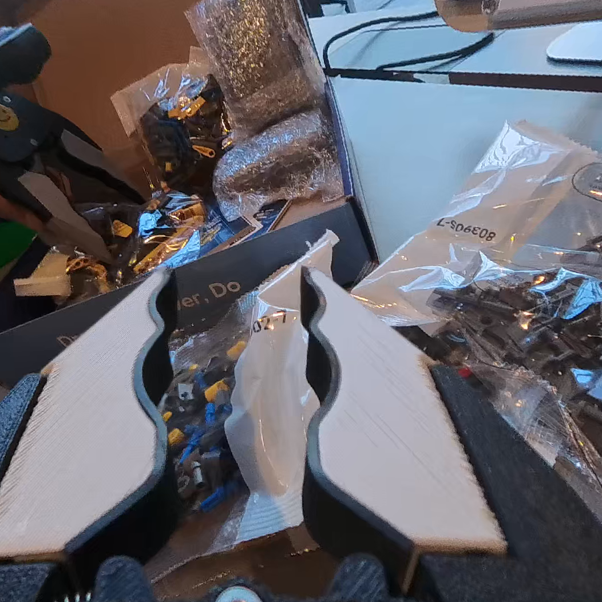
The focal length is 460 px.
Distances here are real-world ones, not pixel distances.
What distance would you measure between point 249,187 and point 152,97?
6.19 inches

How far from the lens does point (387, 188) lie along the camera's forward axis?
0.368 metres

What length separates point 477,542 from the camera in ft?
0.216

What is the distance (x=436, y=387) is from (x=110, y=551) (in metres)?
0.065

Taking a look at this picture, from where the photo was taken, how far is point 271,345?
0.211 metres

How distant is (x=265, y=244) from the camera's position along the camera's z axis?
27.3 centimetres

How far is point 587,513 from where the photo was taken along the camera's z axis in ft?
0.237

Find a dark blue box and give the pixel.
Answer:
(288, 264)

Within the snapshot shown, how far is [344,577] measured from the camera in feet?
0.191

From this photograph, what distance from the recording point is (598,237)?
0.713 ft

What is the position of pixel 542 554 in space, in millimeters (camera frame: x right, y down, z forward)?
(31, 34, 65)

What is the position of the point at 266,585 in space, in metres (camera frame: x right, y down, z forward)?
(-0.016, 0.117, 0.184)

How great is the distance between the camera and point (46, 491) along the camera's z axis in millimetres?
63
